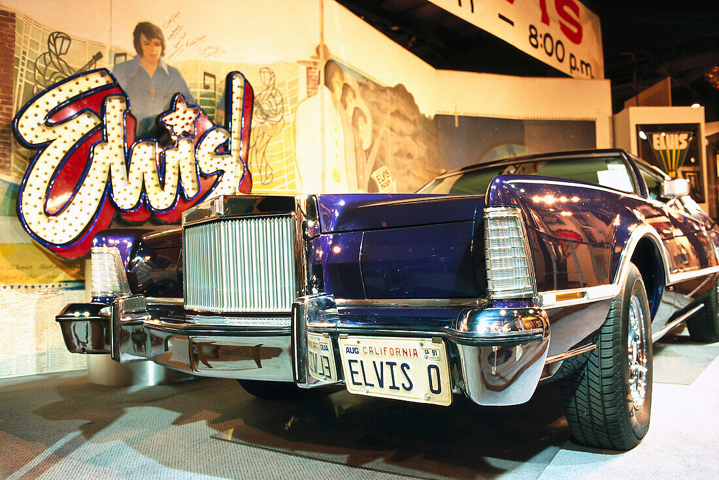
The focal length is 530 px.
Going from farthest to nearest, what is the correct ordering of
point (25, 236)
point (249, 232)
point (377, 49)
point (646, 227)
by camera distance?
point (377, 49)
point (25, 236)
point (646, 227)
point (249, 232)

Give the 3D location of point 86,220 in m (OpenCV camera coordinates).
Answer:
(-2.20, -0.16, 4.25)

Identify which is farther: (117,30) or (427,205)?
(117,30)

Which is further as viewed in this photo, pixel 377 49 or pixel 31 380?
pixel 377 49

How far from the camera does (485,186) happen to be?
3.18 metres

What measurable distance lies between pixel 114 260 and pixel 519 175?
77.5 inches

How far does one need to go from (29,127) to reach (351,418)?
3302 mm

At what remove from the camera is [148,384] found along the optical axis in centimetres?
360

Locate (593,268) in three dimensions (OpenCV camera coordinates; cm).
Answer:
(82, 10, 186)

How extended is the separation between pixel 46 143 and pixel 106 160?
0.46 m

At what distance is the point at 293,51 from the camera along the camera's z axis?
5617 mm

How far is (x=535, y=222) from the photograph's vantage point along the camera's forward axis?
162cm

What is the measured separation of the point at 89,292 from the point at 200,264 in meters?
2.29

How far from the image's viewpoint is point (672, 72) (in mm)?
12031

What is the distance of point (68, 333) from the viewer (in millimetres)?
2447

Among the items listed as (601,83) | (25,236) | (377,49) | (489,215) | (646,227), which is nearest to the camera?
(489,215)

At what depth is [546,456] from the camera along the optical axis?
2023 mm

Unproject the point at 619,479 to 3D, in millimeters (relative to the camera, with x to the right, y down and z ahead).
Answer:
(888, 818, 1802)

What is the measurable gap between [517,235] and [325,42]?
16.2ft

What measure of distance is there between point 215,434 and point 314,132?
3948 mm

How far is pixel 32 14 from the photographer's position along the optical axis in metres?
3.99

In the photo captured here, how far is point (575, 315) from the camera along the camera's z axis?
174 cm

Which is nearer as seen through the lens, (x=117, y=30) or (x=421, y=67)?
(x=117, y=30)
